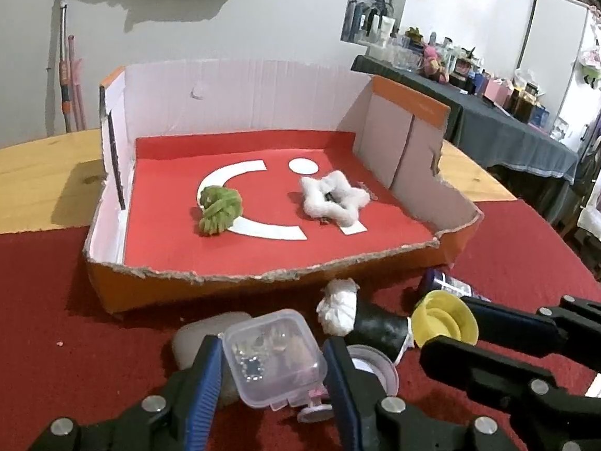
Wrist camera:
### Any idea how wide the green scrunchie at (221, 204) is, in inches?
Around 1.2 in

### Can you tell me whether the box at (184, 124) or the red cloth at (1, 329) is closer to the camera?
The red cloth

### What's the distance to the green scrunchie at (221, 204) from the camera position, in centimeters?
Around 22.7 cm

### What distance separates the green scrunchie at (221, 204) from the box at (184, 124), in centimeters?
Around 13.9 cm

